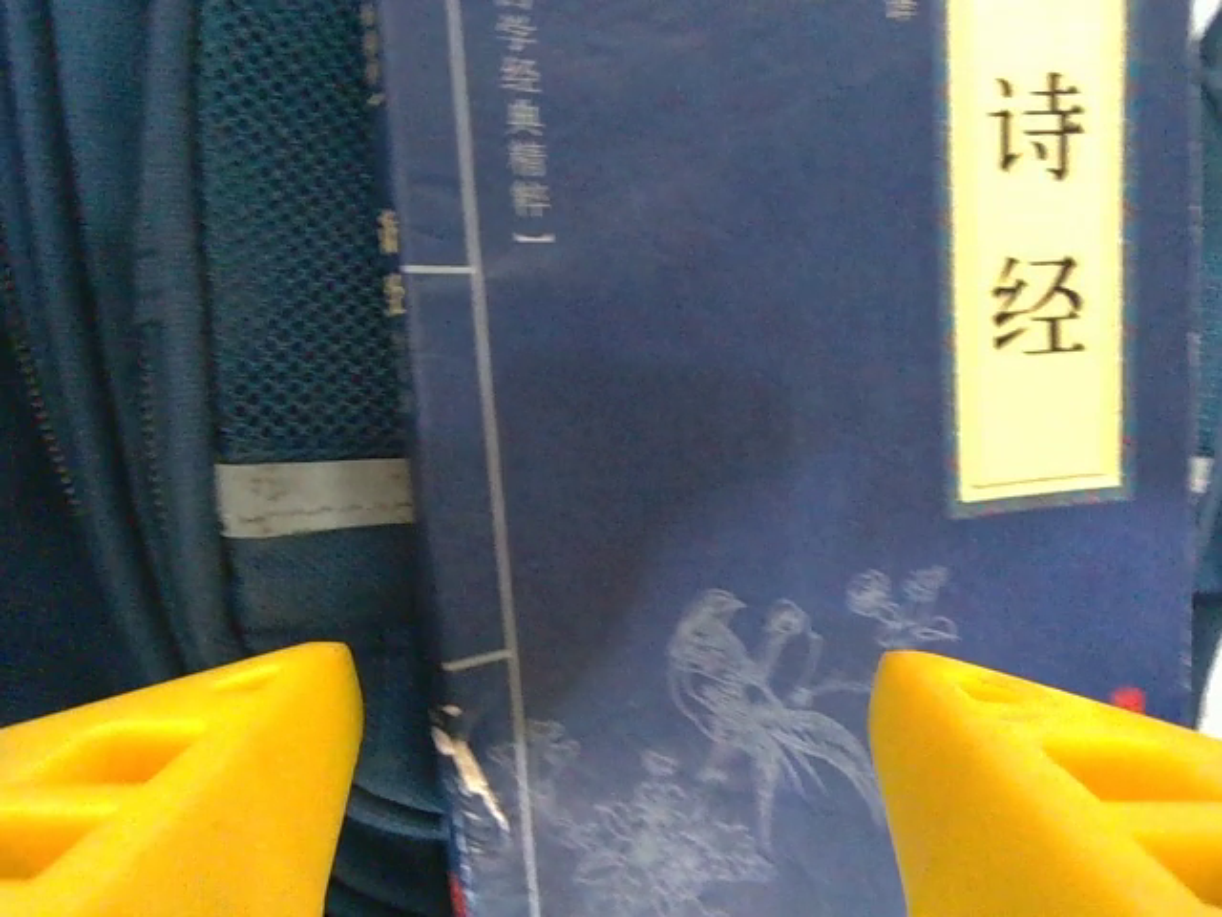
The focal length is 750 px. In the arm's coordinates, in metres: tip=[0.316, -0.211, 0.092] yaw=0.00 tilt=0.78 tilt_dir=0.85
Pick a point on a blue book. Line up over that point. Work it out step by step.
Blue book: at (799, 295)
Going straight down, the gripper lands at: (575, 670)
Offset right in the image ≈ 0.031 m
Offset up in the image ≈ 0.054 m
Image right, in the arm's axes = (cos(yaw), sin(yaw)) = (cos(0.00), sin(0.00)) = (1.000, 0.000)
Image up, in the arm's axes = (-sin(yaw), cos(yaw)) = (0.000, 1.000)
Move = offset right × image right + offset up × image up = 0.031 × (1.000, 0.000) + 0.054 × (0.000, 1.000) = (0.031, 0.054) m
Target = tip + move = (0.316, -0.211) + (0.031, 0.054) = (0.347, -0.157) m
Length of the move = √(0.031² + 0.054²) = 0.062 m
Lined up before the move (within 0.02 m)? 0.062 ≥ 0.02, so no
